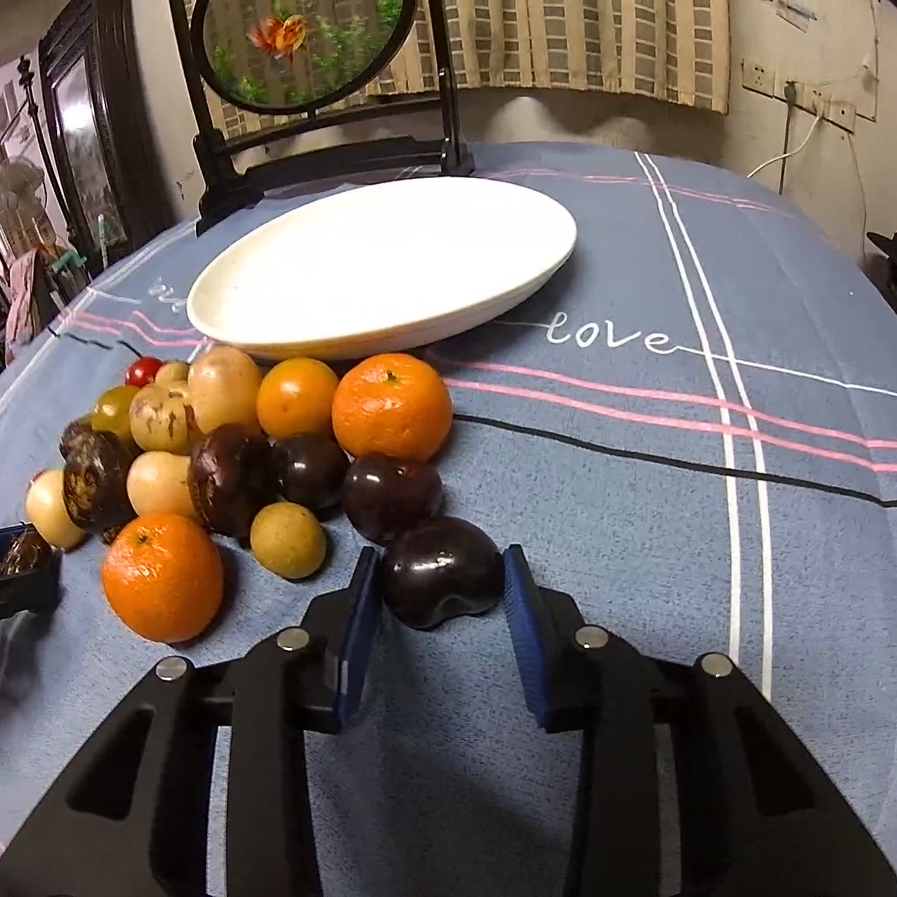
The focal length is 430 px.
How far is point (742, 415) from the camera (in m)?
0.146
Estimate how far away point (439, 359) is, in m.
0.200
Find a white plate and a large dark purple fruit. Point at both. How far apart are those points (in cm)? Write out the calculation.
White plate: at (394, 265), depth ~ 26.4 cm
Large dark purple fruit: at (444, 571), depth ~ 10.8 cm
Offset across the image ~ 15.9 cm
Depth offset = 26.4 - 10.8 = 15.6 cm
Straight-line distance = sqrt(offset across the image**2 + depth offset**2) = sqrt(15.9**2 + 15.6**2) = 22.3 cm
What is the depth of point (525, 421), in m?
0.166
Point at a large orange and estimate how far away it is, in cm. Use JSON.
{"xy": [160, 571], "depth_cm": 10.5}
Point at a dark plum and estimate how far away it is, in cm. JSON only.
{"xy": [310, 465], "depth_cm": 14.1}
